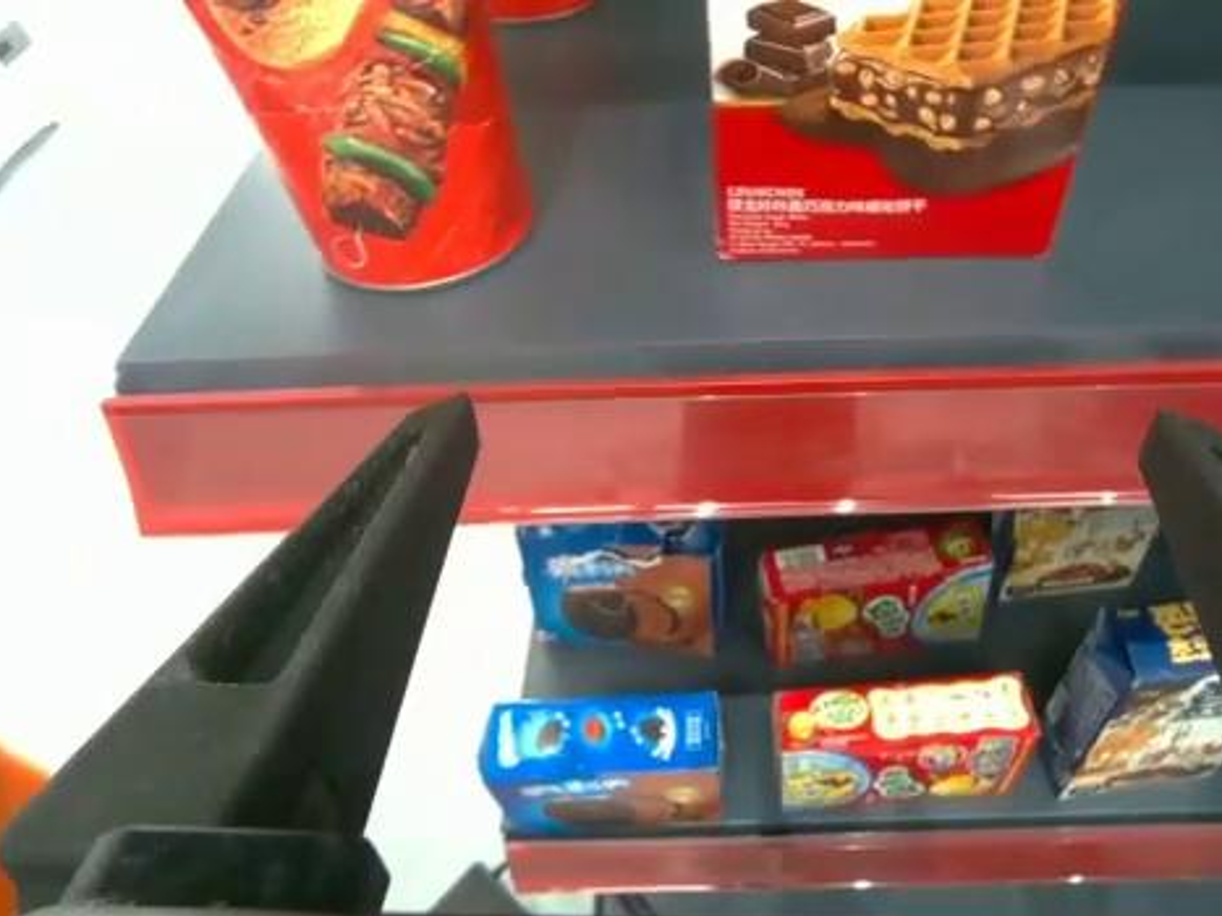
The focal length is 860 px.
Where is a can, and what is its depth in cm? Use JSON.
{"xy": [365, 77], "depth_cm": 20.3}
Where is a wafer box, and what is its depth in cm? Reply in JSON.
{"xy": [901, 103], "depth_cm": 21.1}
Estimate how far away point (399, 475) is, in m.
0.105
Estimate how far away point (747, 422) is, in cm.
22.7
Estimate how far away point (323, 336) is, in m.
0.229
